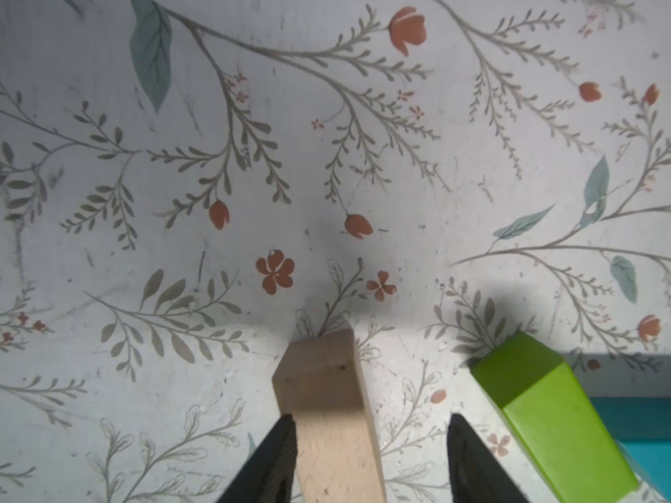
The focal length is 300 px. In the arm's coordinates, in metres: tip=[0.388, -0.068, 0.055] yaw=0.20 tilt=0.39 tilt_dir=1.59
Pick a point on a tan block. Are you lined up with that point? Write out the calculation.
Tan block: at (329, 423)
Going straight down, the gripper lands at: (367, 411)
Gap right in the image ≈ -0.014 m
Gap up in the image ≈ -0.002 m
Image right, in the arm's axes = (cos(yaw), sin(yaw)) = (cos(0.20), sin(0.20)) = (0.980, 0.199)
Image up, in the arm's axes = (-sin(yaw), cos(yaw)) = (-0.199, 0.980)
Move = gap right * image right + gap up * image up = -0.014 * (0.980, 0.199) + (-0.002) * (-0.199, 0.980) = (-0.013, -0.005) m
Target = tip + move = (0.388, -0.068) + (-0.013, -0.005) = (0.375, -0.073) m
Distance to move = sqrt((-0.013)^2 + (-0.005)^2) = 0.014 m
Lined up (within 0.02 m)? 0.014 < 0.02, so yes
